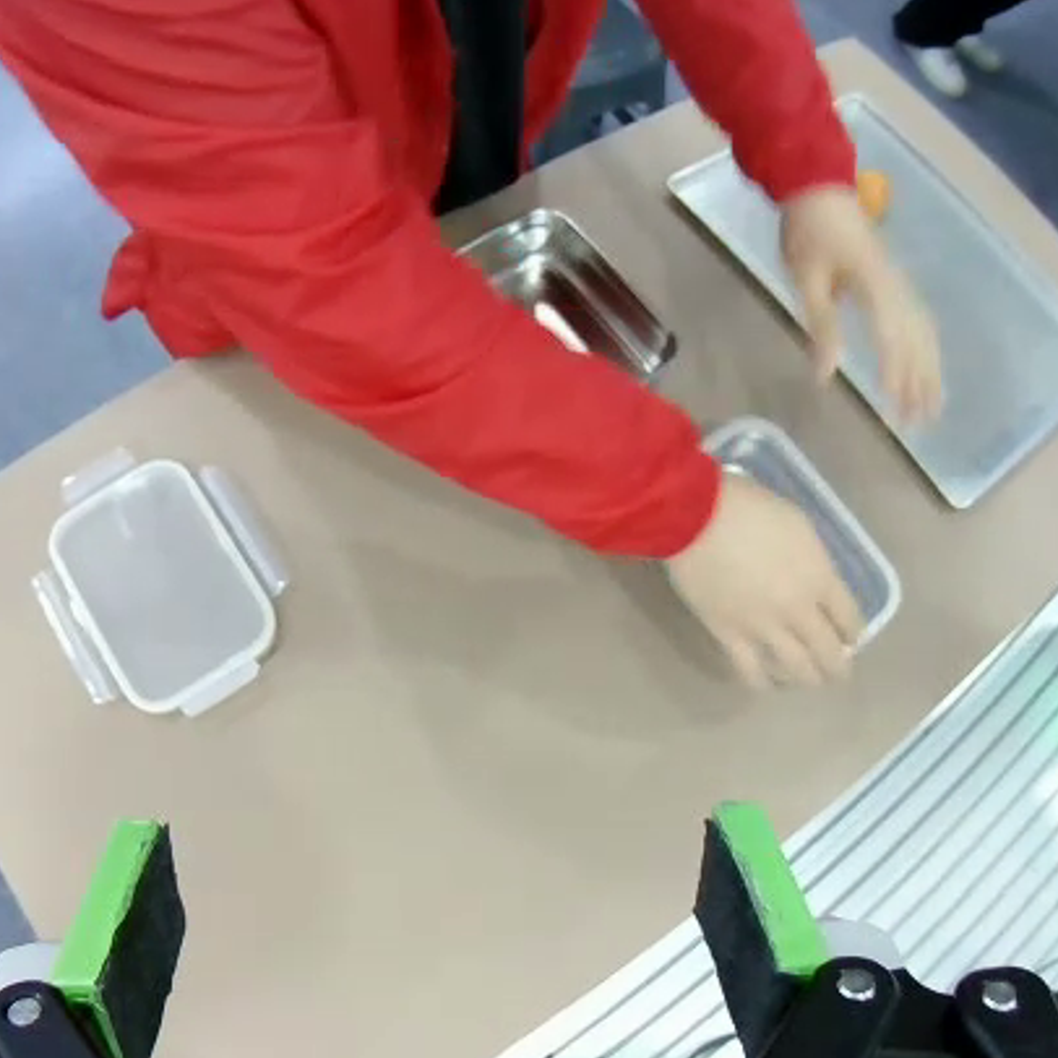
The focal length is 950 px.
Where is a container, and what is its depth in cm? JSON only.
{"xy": [535, 259], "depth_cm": 79.3}
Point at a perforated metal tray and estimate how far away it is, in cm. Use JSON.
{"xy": [1022, 358], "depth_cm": 78.8}
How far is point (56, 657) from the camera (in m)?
0.69
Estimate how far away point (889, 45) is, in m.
2.13
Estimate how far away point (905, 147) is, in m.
0.87
